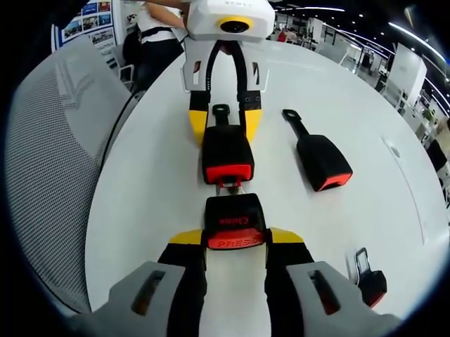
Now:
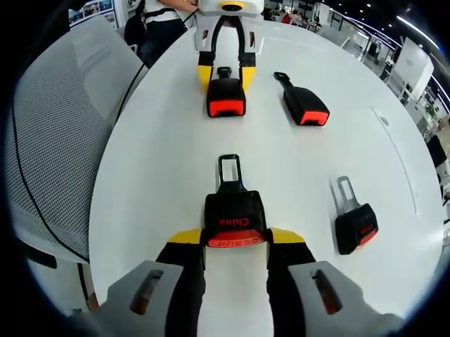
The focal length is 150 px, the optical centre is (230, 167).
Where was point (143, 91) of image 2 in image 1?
[129, 131]
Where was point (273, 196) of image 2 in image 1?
hidden
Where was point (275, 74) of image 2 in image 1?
[283, 112]
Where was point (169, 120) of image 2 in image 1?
[156, 182]
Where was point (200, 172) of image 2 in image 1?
hidden
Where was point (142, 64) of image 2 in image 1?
[130, 96]
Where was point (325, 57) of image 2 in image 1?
[330, 81]
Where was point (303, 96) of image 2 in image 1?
[323, 153]
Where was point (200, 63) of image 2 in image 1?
[191, 107]
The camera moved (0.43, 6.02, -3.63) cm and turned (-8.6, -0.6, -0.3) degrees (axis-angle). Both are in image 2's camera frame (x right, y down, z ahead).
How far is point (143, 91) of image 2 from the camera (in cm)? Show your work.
Same point in image 1: (129, 131)
Lens distortion: too large to triangulate
Depth by eye ≈ 23.7 cm
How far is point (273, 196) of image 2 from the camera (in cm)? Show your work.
Same point in image 1: hidden, so can't triangulate
Depth by eye ≈ 14.0 cm
